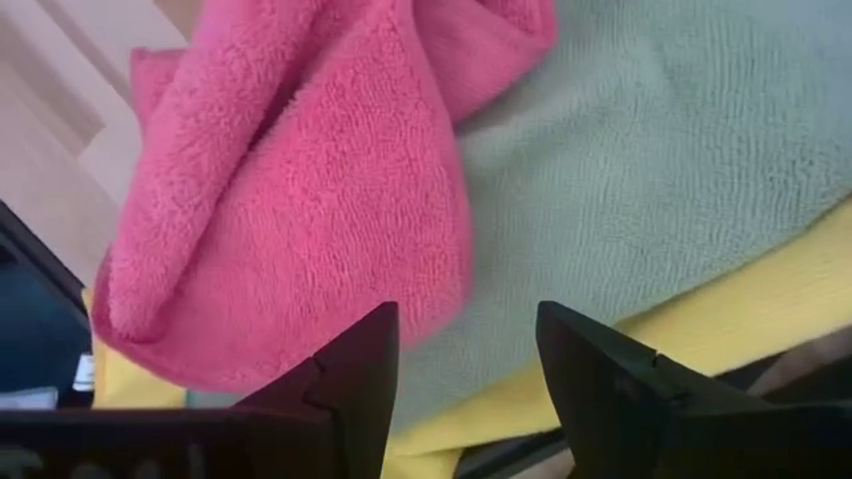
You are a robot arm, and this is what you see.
What planar move lines the claw up with the white tag at pixel <84, 378>, no forward motion, in inches? Use signs: + is right and up.

[-7.8, -3.8]

Tell me the end-effector-frame translation to the pink towel at pixel <294, 221>. (in inches) Use signs: + is right and up and forward.

[-2.2, 0.4, 1.9]

Say how far the tool tip is from the yellow towel at pixel <776, 305>. (in inches)

3.8

In the approach direction, what's the distance between the fingertips and the white tag at pixel <84, 378>, in inches?

3.8

